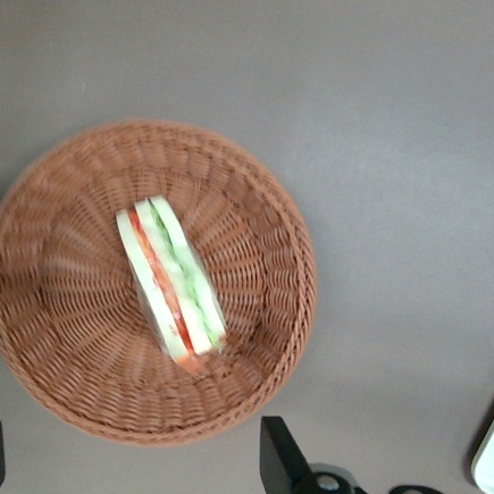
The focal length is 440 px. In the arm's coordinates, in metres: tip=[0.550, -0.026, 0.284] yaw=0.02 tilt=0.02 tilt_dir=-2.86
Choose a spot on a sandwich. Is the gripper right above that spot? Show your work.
Sandwich: at (173, 283)
Where the gripper would land: (177, 311)
Gap right in the picture ≈ -0.004 m
Gap up in the picture ≈ 0.018 m
Picture right, in the arm's axes = (cos(yaw), sin(yaw)) = (cos(0.02), sin(0.02)) = (1.000, 0.020)
Picture up, in the arm's axes = (-sin(yaw), cos(yaw)) = (-0.020, 1.000)
Move = gap right * picture right + gap up * picture up = -0.004 * (1.000, 0.020) + 0.018 * (-0.020, 1.000) = (-0.004, 0.018) m
Target = tip + move = (0.550, -0.026) + (-0.004, 0.018) = (0.546, -0.008) m
Distance to move = sqrt((-0.004)^2 + 0.018^2) = 0.018 m
Lined up (within 0.02 m)? 0.018 < 0.02, so yes
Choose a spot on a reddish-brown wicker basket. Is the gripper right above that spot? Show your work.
Reddish-brown wicker basket: at (72, 334)
Where the gripper would land: (177, 311)
Gap right in the picture ≈ -0.110 m
Gap up in the picture ≈ -0.048 m
Picture right, in the arm's axes = (cos(yaw), sin(yaw)) = (cos(0.02), sin(0.02)) = (1.000, 0.020)
Picture up, in the arm's axes = (-sin(yaw), cos(yaw)) = (-0.020, 1.000)
Move = gap right * picture right + gap up * picture up = -0.110 * (1.000, 0.020) + (-0.048) * (-0.020, 1.000) = (-0.109, -0.050) m
Target = tip + move = (0.550, -0.026) + (-0.109, -0.050) = (0.441, -0.076) m
Distance to move = sqrt((-0.109)^2 + (-0.050)^2) = 0.120 m
Lined up (within 0.02 m)? 0.120 >= 0.02, so no
